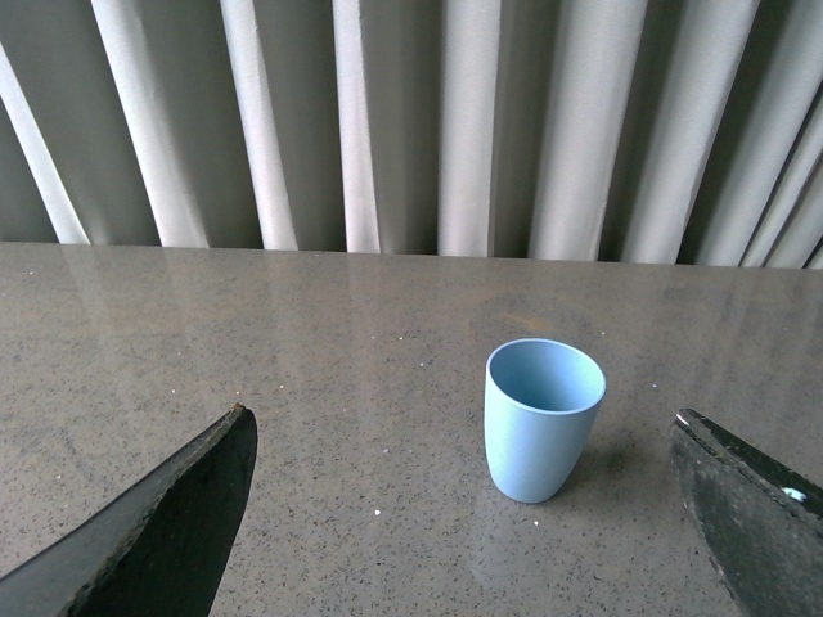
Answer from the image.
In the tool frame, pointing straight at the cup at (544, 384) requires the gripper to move down.
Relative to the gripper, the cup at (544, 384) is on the right.
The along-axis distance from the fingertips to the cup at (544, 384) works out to 22.8 cm.
